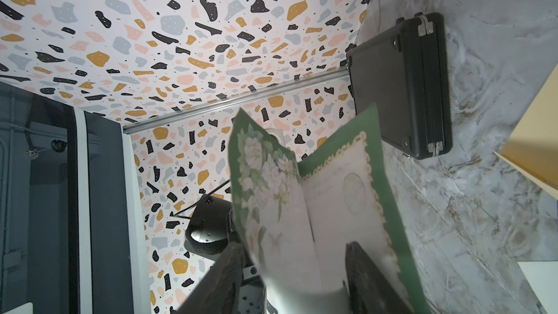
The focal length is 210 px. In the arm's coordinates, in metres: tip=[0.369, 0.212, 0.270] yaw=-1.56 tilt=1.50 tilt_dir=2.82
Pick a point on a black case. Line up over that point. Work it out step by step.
Black case: at (397, 65)
Spot straight below the gripper: (398, 233)
Offset right in the image ~ -0.086 m
Offset up in the image ~ -0.259 m (measured parallel to the ground, though from here the point appears above the landing spot)
Image right, in the arm's axes = (cos(yaw), sin(yaw)) = (cos(-1.56), sin(-1.56)) = (0.011, -1.000)
Image up, in the arm's axes = (-sin(yaw), cos(yaw)) = (1.000, 0.011)
Move = offset right * image right + offset up * image up = -0.086 * (0.011, -1.000) + (-0.259) * (1.000, 0.011) = (-0.260, 0.083) m
New position = tip + move = (0.369, 0.212) + (-0.260, 0.083) = (0.109, 0.295) m
Distance to move = sqrt((-0.260)**2 + 0.083**2) = 0.273 m
Lined up before moving (within 0.02 m)? 0.273 >= 0.02, so no
